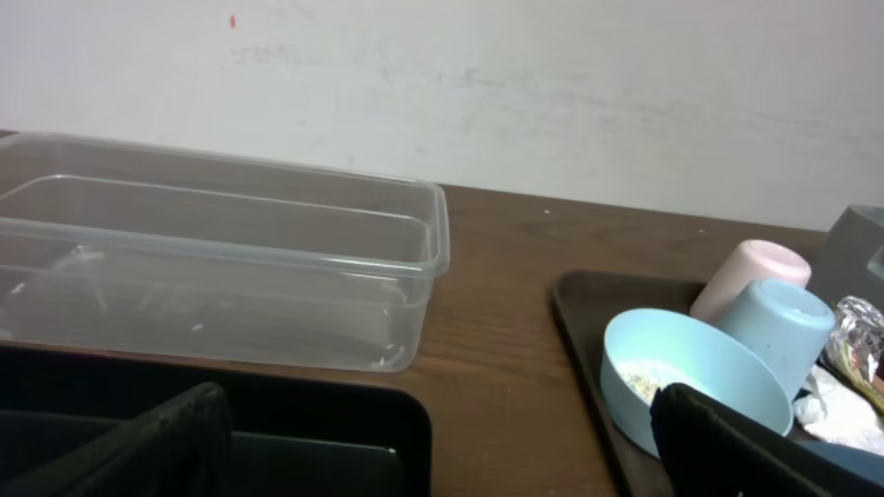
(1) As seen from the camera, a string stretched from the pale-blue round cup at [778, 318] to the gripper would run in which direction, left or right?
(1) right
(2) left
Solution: (2)
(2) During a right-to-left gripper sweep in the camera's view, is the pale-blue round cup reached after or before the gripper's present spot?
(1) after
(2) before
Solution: (2)
